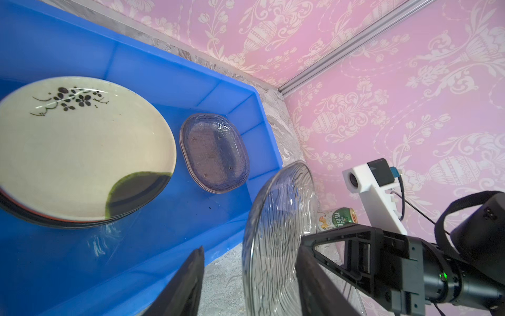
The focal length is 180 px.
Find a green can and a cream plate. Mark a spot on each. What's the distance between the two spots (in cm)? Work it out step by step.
Green can: at (344, 216), depth: about 54.9 cm
Cream plate: at (88, 143), depth: about 19.3 cm
Gap in the image plane: about 50.6 cm
Depth gap = 54.9 - 19.3 = 35.6 cm
Distance = sqrt(gap in the image plane^2 + depth gap^2) = sqrt(50.6^2 + 35.6^2) = 61.9 cm
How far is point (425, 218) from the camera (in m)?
0.560
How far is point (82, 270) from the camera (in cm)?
17.7
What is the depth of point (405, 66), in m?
0.570
